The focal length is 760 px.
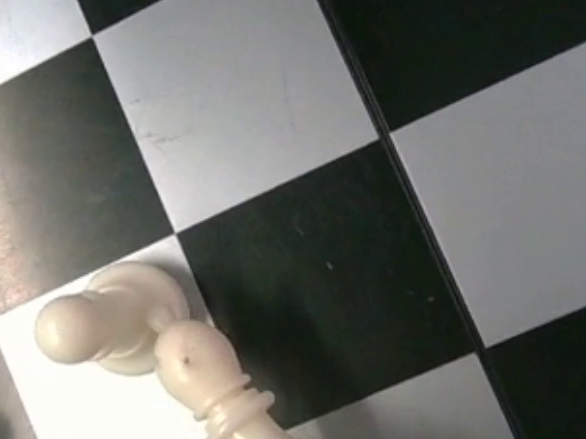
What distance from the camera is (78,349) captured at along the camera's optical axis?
86 millimetres

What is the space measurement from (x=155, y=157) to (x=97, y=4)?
2.4 cm

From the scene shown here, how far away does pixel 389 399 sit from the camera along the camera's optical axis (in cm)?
10.2

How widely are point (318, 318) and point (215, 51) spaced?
0.132ft

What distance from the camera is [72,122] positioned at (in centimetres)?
11.2

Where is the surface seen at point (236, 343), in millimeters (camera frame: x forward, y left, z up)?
(106, 8, -17)

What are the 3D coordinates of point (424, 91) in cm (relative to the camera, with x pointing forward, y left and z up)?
(10.3, -1.8, 1.7)

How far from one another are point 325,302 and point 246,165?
0.02 metres

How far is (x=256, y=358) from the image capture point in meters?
0.10

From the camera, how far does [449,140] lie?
10.2 centimetres

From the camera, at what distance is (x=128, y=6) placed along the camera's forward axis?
0.11 metres

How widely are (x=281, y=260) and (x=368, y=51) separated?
31mm

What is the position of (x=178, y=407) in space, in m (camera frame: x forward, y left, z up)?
(0.107, 0.016, -0.027)

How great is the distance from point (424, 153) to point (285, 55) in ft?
0.08

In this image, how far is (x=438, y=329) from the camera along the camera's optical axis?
0.10 metres

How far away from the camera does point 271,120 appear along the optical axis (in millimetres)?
107

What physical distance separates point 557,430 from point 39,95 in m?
0.09

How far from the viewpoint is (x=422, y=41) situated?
0.10 meters
